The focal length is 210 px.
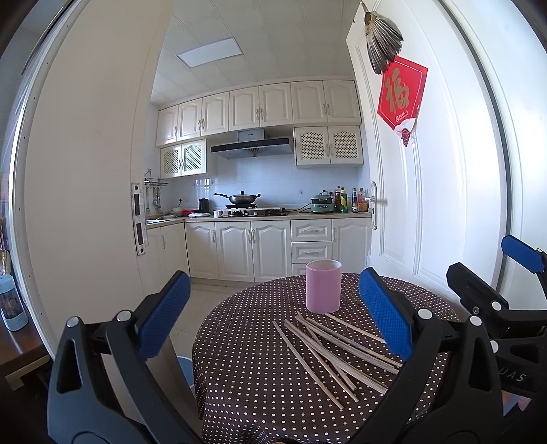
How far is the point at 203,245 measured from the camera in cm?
220.8

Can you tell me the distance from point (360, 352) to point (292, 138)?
7.710ft

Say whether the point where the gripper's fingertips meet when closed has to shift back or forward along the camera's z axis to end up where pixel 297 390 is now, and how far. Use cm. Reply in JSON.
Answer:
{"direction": "forward", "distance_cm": 7.8}

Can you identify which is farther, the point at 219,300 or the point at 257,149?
the point at 257,149

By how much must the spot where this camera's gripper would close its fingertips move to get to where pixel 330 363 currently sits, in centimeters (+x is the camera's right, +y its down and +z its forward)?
(8.4, 19.9, 12.8)

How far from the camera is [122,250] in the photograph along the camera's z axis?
11.72 inches

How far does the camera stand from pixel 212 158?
2533mm

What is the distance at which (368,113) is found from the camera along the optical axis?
94.4 centimetres

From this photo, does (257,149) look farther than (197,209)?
No

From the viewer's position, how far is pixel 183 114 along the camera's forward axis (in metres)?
2.319

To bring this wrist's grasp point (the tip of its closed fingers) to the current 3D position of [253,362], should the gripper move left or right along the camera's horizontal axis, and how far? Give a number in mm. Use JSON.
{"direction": "left", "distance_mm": 35}

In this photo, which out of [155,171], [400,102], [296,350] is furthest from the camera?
[155,171]

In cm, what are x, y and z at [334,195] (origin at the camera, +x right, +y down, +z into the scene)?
(65.1, -17.7, 227.1)

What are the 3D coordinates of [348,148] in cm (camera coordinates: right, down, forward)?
(79.3, -68.5, 213.7)

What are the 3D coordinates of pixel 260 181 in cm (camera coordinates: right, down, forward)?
(-18.5, -37.0, 256.1)

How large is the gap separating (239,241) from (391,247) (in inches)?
61.97

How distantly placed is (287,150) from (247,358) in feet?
7.268

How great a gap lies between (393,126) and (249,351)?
0.889m

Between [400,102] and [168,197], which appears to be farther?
[168,197]

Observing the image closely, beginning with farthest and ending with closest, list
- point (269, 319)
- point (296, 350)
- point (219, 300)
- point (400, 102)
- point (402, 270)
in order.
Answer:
point (219, 300) → point (402, 270) → point (400, 102) → point (269, 319) → point (296, 350)

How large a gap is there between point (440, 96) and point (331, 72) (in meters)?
1.864

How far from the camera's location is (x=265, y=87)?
2.127 meters

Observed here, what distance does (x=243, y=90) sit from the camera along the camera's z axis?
7.109ft

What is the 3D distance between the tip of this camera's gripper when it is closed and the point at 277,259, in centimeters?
199.7

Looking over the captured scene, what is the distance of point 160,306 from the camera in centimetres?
7.7

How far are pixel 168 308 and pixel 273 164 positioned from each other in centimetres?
251.4

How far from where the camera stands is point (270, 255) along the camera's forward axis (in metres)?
2.086
